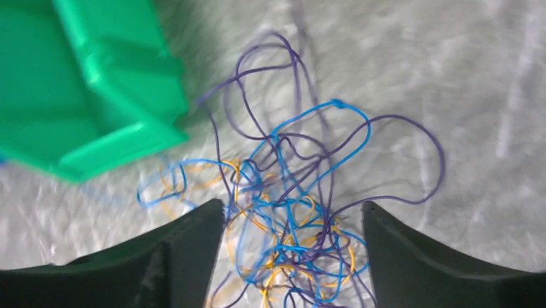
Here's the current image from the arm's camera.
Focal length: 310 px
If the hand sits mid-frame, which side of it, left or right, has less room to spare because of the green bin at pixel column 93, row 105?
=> left
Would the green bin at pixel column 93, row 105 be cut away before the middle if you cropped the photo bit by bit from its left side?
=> yes
